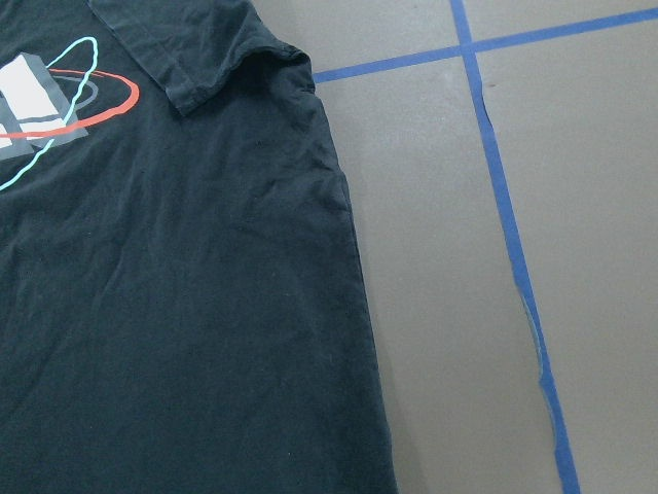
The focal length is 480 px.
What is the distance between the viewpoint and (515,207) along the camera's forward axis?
0.331 meters

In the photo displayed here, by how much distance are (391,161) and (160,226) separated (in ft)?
0.602

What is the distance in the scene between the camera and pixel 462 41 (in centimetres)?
38.0

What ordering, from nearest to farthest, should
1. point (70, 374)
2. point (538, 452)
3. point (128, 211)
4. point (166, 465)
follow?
point (538, 452)
point (166, 465)
point (70, 374)
point (128, 211)

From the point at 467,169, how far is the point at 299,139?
128mm

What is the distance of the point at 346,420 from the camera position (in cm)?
29.9

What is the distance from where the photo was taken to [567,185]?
12.99 inches

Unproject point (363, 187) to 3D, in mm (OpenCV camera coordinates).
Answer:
(25, -43, 355)

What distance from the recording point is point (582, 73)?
0.355 m

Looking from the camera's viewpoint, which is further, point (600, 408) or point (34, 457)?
point (34, 457)

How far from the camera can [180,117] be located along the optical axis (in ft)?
1.300

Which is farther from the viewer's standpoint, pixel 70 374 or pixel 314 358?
pixel 70 374

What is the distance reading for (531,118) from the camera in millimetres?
350

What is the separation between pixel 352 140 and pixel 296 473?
9.39 inches

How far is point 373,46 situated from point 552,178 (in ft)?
0.584

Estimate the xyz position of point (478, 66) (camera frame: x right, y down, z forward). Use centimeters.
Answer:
(11.6, -14.0, 37.1)

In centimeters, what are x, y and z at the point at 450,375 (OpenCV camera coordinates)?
(7.7, 8.3, 30.4)

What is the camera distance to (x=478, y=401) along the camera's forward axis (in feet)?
0.972

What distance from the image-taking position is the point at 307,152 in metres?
0.363

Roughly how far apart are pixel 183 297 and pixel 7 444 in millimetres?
157

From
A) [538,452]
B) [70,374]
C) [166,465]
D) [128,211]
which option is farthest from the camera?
[128,211]

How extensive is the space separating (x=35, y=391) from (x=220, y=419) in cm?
14.2

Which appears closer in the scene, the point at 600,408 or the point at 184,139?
the point at 600,408
